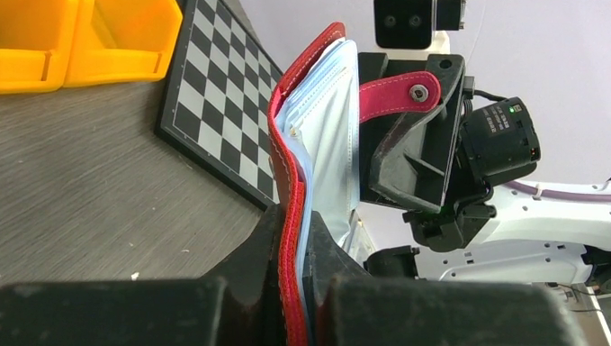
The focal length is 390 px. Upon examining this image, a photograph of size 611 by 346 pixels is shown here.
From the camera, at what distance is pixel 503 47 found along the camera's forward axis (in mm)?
670

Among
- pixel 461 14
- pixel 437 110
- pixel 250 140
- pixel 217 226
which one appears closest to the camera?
pixel 437 110

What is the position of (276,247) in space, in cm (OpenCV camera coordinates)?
(-0.7, 1.9, 9.9)

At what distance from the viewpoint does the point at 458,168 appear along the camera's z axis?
0.334m

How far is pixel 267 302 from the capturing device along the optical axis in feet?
0.272

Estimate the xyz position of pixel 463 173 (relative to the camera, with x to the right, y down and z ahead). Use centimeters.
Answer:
(13.5, 0.0, 33.5)

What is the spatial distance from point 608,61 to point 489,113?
503 mm

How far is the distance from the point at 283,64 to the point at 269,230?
68.6 cm

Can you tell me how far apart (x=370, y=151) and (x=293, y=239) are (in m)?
0.142

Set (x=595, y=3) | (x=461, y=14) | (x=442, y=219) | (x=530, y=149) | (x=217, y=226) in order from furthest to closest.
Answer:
(x=595, y=3) > (x=217, y=226) > (x=442, y=219) > (x=530, y=149) > (x=461, y=14)

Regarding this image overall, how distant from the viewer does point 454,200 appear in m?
0.349

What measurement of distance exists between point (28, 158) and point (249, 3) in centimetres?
56.5

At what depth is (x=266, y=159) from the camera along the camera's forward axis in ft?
1.771

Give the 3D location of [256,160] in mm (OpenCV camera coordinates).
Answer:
(-65, -16, 510)

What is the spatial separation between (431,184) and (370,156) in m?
0.040

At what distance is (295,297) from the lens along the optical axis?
8.2 centimetres

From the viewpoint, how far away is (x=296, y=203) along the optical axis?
0.106 metres

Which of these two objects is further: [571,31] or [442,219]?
[571,31]

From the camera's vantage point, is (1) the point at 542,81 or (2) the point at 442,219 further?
(1) the point at 542,81

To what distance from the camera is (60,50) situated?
10.17 inches

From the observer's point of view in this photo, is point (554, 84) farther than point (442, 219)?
Yes

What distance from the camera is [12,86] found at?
0.240 metres

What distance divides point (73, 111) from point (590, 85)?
76.9cm
